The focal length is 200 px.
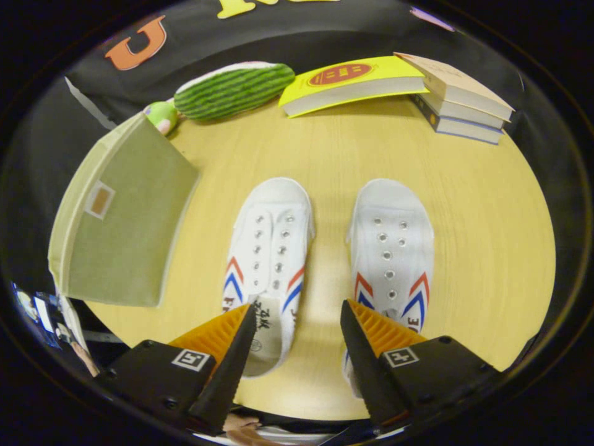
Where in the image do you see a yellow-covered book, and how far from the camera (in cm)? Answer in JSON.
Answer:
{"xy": [349, 83], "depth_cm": 23.9}

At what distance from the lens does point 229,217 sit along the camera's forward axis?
0.26 meters

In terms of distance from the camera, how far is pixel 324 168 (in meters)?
0.26

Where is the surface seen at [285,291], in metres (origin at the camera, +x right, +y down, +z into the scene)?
(-0.010, 0.070, 0.168)

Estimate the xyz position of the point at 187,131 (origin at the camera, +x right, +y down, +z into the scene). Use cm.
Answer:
(-29.2, -28.1, 41.7)

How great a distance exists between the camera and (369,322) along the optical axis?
4.16 inches

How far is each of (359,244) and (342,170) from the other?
13.3cm

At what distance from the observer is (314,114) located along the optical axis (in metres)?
0.33

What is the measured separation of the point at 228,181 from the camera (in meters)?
0.29

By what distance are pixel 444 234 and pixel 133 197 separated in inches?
14.96

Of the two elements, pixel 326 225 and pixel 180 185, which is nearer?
pixel 326 225

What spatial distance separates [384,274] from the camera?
0.15 meters

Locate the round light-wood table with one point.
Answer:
(476, 235)

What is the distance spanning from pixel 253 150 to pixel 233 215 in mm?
140

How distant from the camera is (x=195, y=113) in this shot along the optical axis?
34.1 centimetres

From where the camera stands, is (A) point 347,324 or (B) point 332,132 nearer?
(A) point 347,324

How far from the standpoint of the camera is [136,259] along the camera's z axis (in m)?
0.19

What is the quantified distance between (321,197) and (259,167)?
0.12 meters

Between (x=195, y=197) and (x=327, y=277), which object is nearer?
(x=327, y=277)
